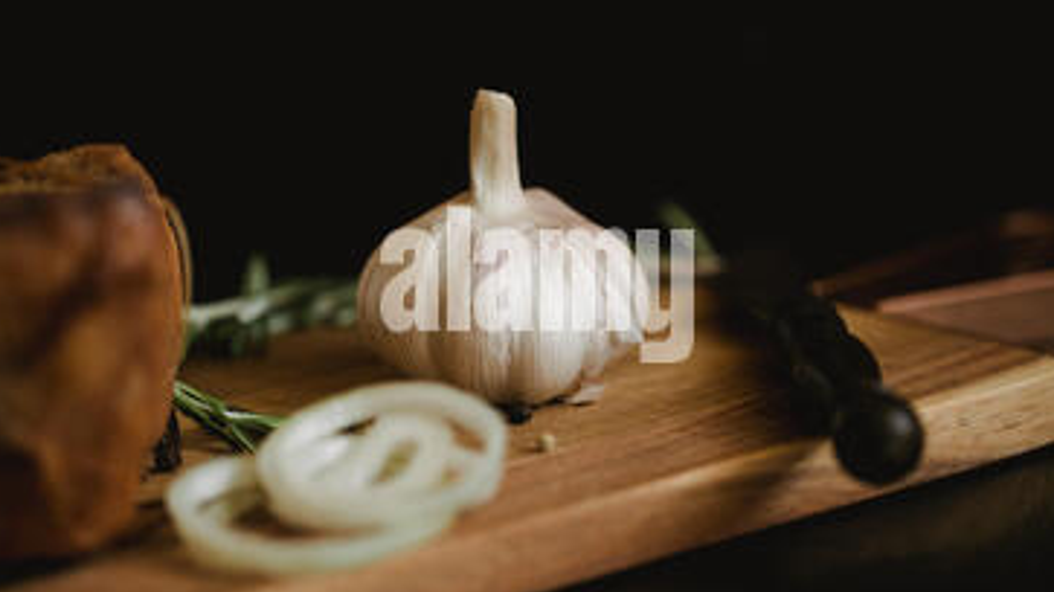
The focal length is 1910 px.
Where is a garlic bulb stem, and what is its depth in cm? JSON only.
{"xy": [495, 155], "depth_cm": 38.9}
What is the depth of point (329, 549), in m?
0.313
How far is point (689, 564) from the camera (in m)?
0.340
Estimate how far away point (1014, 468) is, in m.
0.375
